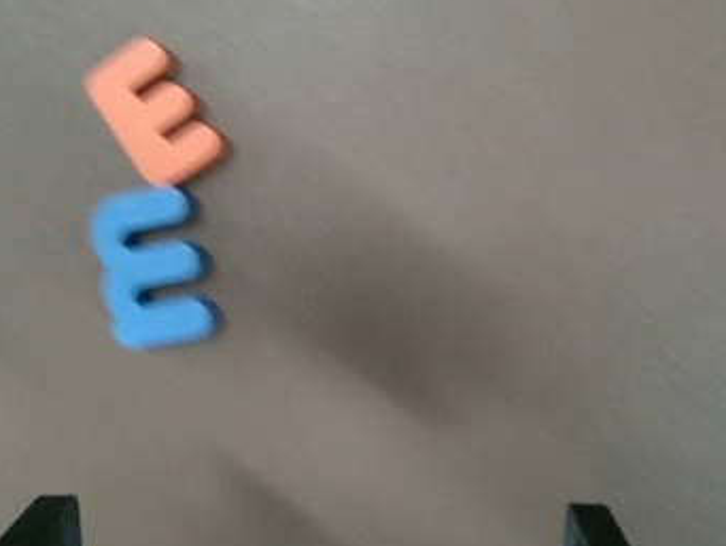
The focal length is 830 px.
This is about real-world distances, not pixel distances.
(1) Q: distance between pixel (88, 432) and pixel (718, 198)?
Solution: ~16.4 centimetres
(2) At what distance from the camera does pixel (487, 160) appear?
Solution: ~19.2 centimetres
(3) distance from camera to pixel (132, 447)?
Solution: ~21.1 centimetres
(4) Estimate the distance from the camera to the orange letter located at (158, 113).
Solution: ~19.0 centimetres
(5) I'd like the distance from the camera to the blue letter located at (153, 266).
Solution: ~19.5 centimetres
